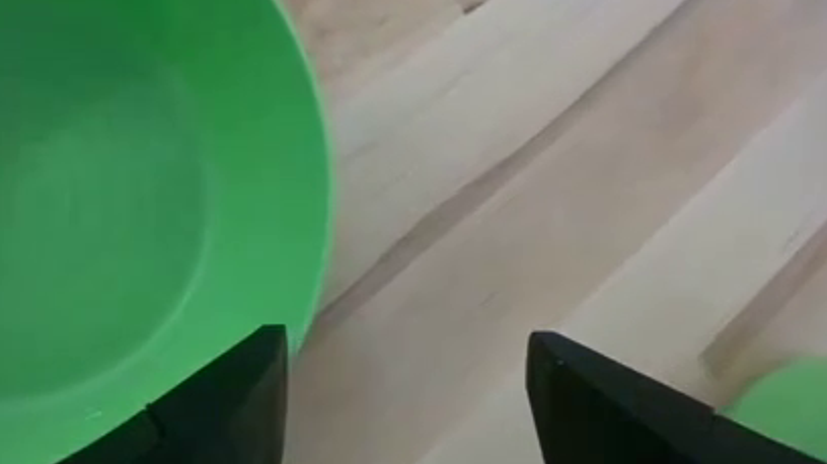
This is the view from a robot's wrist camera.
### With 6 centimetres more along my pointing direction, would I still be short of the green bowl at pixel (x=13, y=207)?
no

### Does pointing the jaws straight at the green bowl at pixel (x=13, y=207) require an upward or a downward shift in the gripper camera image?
up

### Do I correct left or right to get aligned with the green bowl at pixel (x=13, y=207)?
left

